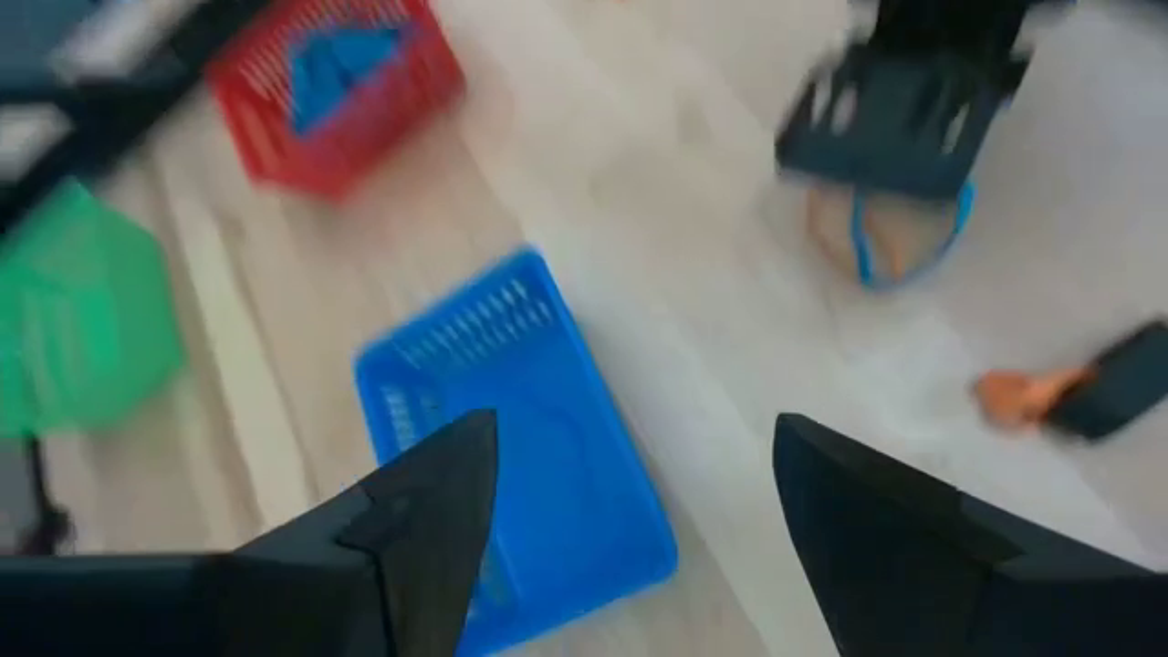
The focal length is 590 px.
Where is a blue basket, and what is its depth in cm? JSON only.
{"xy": [493, 353], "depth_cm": 32.8}
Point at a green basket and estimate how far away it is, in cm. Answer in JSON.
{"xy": [92, 344], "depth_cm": 45.3}
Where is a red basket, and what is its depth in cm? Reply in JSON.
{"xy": [318, 161], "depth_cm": 36.2}
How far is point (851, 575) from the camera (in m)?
0.081
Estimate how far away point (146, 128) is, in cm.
49.8
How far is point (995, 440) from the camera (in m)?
0.238
